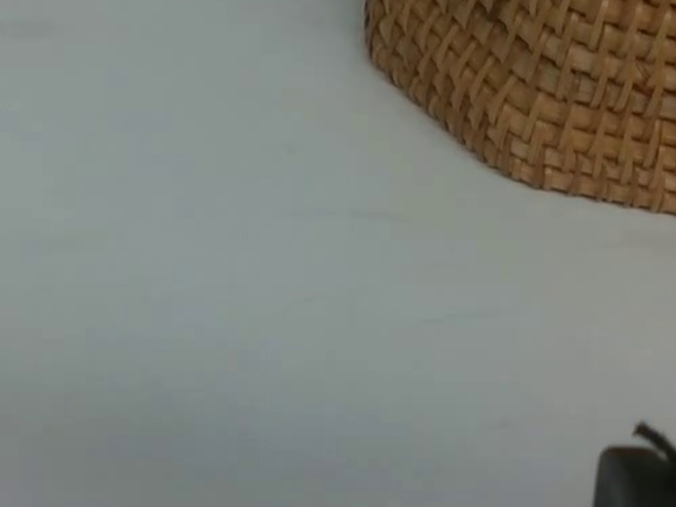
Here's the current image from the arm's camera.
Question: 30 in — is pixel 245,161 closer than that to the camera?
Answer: Yes

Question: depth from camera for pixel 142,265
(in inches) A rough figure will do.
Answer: I'd estimate 11 in.

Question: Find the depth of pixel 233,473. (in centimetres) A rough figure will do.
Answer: 24 cm.

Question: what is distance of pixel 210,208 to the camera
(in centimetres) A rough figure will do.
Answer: Maybe 28 cm.

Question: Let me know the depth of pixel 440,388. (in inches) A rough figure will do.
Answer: Estimated at 10 in.

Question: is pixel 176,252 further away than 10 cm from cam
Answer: Yes

